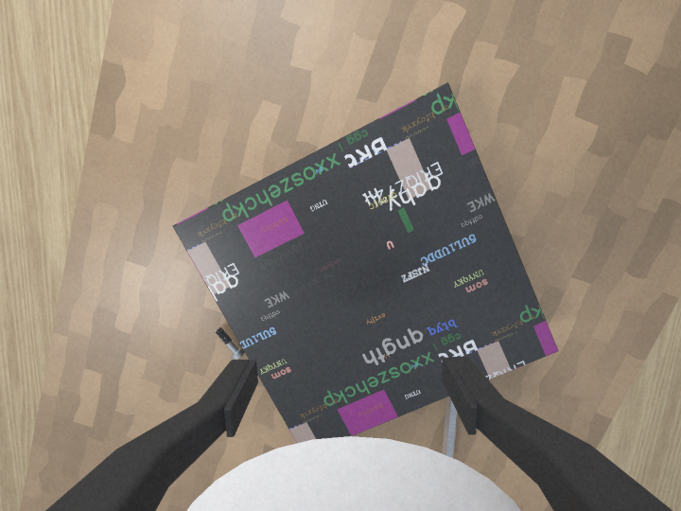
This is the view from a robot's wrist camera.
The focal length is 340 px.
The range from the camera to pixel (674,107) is 21 centimeters.
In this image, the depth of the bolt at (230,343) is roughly 23 centimeters.
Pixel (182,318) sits 24 centimeters from the camera.
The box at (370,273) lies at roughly 19 centimeters from the camera.
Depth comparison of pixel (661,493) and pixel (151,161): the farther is pixel (661,493).
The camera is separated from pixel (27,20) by 21 centimeters.
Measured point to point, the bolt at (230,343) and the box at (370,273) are 12 centimeters apart.
